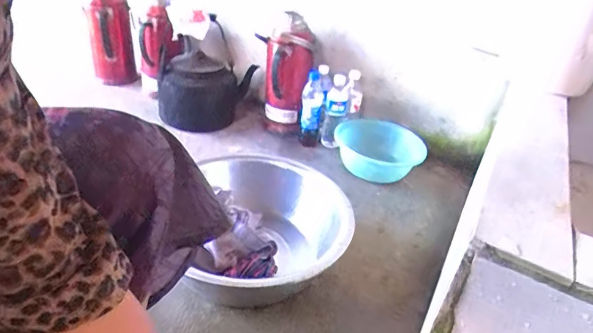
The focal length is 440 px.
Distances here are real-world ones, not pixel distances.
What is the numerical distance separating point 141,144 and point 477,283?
1.283 ft

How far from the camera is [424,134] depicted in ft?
4.546

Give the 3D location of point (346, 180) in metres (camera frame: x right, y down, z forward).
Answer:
(0.144, 0.040, 1.255)

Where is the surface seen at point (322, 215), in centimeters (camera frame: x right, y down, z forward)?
(5.9, 11.2, 99.2)

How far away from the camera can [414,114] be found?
1416 millimetres

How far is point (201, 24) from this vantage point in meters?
1.342

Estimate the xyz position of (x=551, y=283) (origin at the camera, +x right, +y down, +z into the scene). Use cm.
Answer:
(26.6, 12.2, 45.4)

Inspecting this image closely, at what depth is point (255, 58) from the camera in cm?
148.3

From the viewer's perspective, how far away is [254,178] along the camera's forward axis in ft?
3.609

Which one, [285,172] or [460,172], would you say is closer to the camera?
[285,172]

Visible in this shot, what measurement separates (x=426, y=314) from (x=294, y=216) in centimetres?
37.0

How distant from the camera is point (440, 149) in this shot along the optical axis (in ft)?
4.435

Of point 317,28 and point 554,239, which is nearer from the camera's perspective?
point 554,239

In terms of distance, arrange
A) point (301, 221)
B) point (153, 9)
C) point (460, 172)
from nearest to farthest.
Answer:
1. point (301, 221)
2. point (460, 172)
3. point (153, 9)

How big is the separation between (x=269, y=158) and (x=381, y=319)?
1.528 ft

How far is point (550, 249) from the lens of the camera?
1.768 feet

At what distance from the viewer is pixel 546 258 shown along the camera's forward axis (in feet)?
1.798

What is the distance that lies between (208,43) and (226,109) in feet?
0.762

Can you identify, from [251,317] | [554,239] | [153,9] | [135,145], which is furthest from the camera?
[153,9]

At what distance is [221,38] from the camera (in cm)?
143.8

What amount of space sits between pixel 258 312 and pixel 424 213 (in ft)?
1.736

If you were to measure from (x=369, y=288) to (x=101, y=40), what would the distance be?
1.353m

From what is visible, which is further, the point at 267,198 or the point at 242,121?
the point at 242,121
